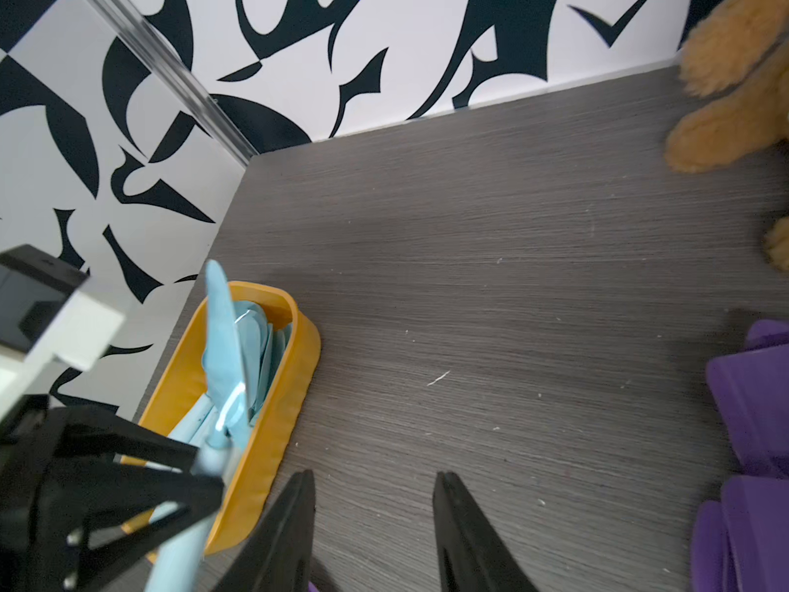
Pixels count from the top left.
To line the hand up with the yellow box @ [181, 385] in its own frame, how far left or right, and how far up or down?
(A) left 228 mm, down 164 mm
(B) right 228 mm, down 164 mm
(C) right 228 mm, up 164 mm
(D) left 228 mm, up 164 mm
A
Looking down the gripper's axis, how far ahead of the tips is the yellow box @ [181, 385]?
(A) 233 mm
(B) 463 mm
A
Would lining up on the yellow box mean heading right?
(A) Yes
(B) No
B
